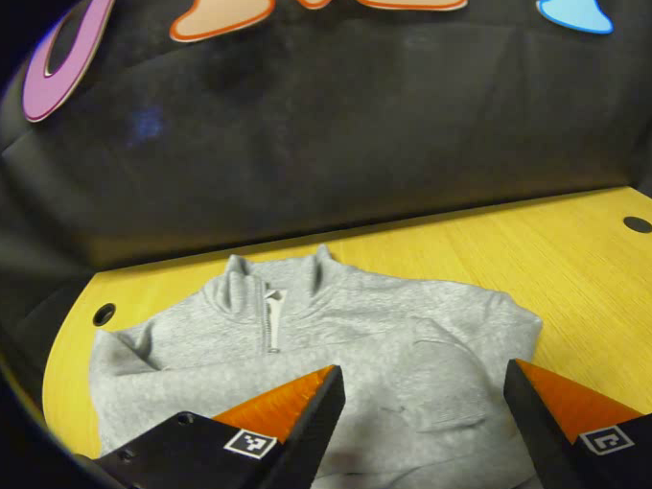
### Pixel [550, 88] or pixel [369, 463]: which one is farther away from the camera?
pixel [550, 88]

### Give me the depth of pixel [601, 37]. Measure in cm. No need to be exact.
20 centimetres

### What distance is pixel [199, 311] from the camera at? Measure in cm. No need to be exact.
34 centimetres

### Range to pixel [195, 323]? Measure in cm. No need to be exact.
32 centimetres

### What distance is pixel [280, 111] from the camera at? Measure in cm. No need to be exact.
34 centimetres

